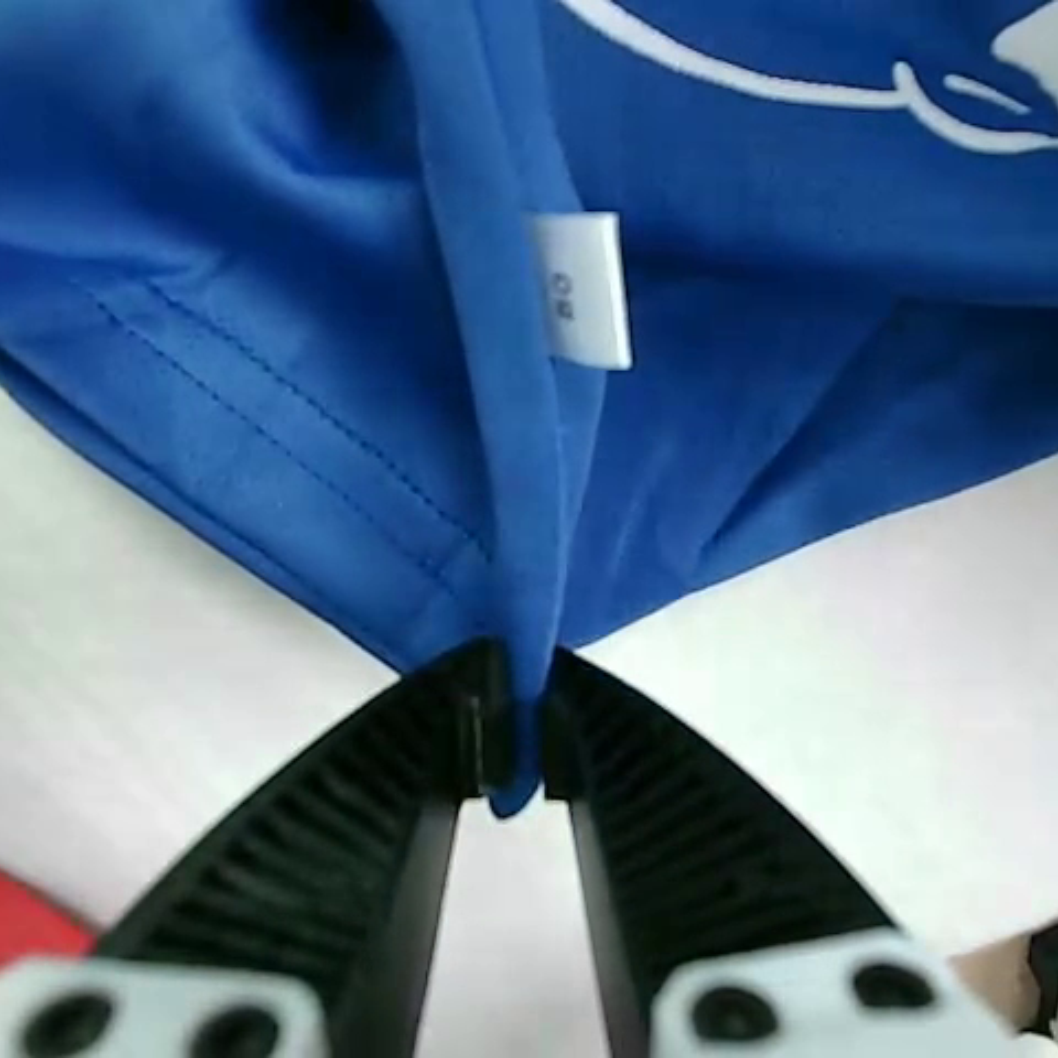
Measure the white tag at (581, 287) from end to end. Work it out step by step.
True size ~ 2.1 cm
Edge pixels: (574, 211), (590, 367)
Apparent size = sqrt((590 - 574)**2 + (367 - 211)**2) = 157 px
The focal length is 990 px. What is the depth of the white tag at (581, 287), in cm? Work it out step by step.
Depth = focal length * true size / apparent size = 990 * 2.1 / 157 = 13.2 cm
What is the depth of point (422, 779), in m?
0.105
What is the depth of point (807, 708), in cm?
18.4
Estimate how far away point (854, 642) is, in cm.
17.9
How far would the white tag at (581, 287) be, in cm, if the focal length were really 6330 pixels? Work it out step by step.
Depth = focal length * true size / apparent size = 6330 * 2.1 / 157 = 84.7 cm
